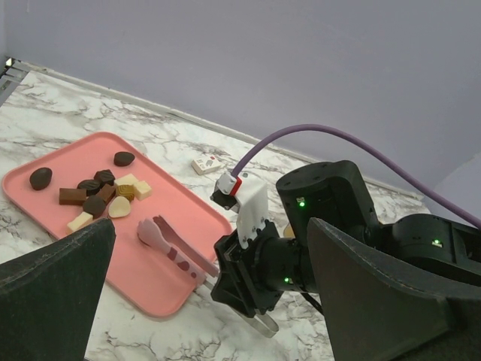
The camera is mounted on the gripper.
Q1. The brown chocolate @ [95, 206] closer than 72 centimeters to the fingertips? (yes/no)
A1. yes

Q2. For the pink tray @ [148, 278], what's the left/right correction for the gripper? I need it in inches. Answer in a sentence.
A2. The horizontal offset in the image from the tool tip to the pink tray @ [148, 278] is 3.9 inches left.

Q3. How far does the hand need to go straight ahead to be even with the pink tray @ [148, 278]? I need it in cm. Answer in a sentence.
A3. Moving straight along its axis, the tool tip reaches the level of the pink tray @ [148, 278] after 10.8 centimeters.

